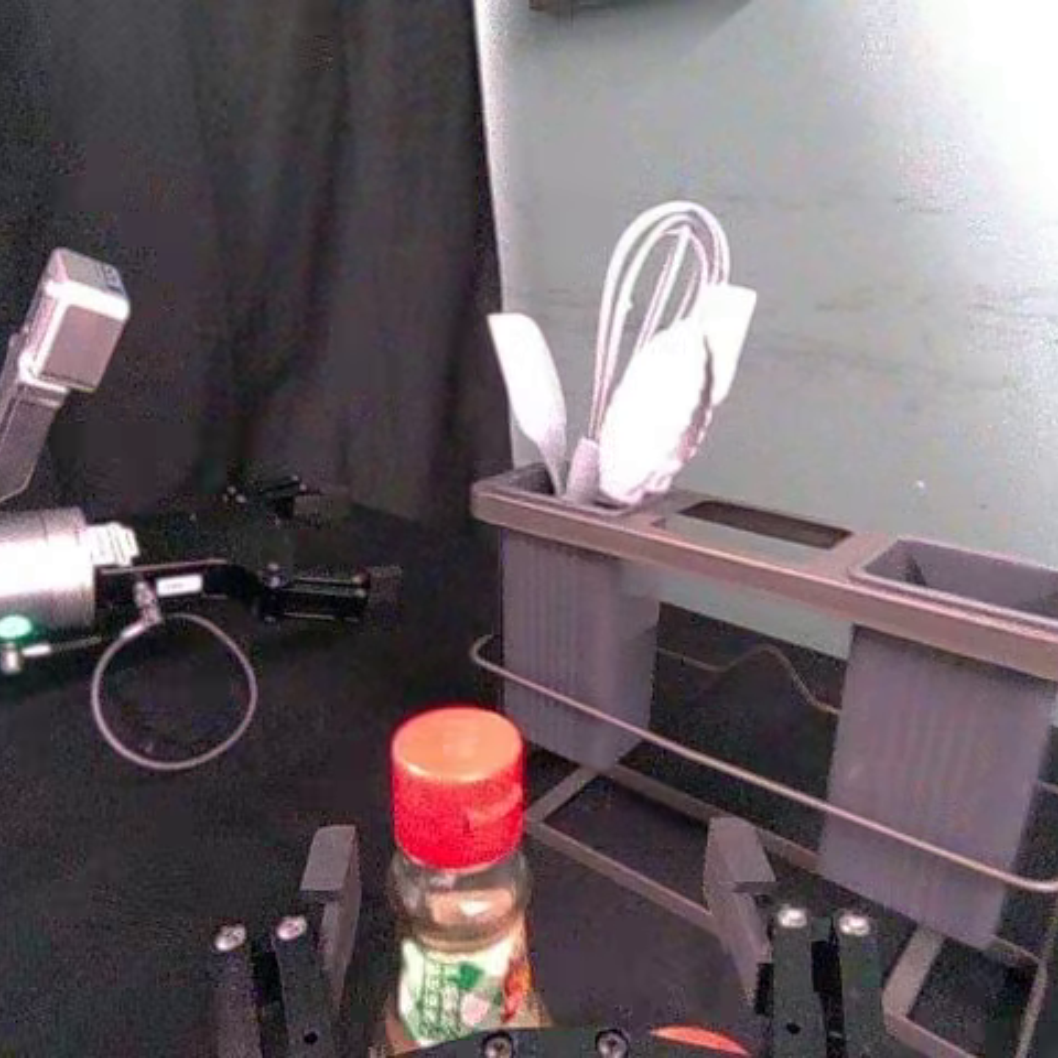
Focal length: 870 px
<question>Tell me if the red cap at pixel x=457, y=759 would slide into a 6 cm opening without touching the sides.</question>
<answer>yes</answer>
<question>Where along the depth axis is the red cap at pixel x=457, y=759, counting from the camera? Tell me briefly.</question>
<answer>From the lens, the red cap at pixel x=457, y=759 is about 18.9 cm away.</answer>
